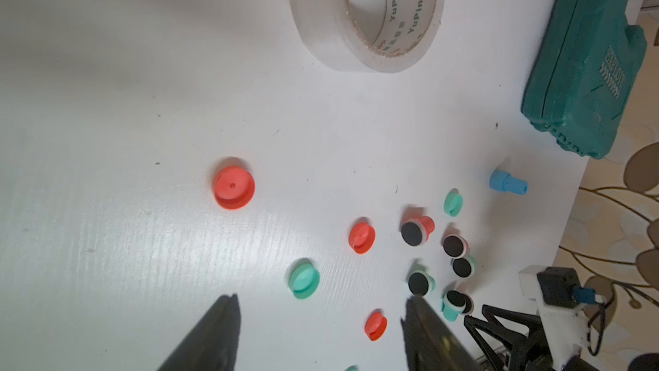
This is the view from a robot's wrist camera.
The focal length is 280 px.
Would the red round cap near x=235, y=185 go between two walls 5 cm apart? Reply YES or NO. YES
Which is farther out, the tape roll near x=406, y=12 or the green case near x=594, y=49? green case
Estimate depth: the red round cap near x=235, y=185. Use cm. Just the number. 18.6
